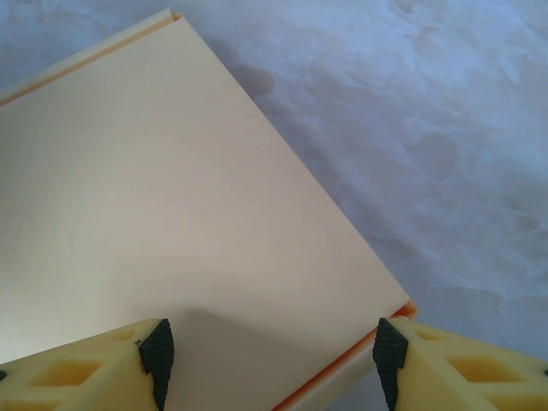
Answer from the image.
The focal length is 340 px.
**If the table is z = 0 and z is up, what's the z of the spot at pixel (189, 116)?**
42 millimetres.

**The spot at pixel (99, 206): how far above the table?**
41 millimetres.

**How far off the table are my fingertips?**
44 millimetres.

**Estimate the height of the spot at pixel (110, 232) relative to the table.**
41 millimetres.

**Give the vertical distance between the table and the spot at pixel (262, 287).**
41 millimetres.

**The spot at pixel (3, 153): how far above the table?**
41 millimetres.

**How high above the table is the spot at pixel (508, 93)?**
0 millimetres.

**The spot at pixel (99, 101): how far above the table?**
42 millimetres.

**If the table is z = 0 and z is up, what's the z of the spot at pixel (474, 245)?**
0 millimetres.

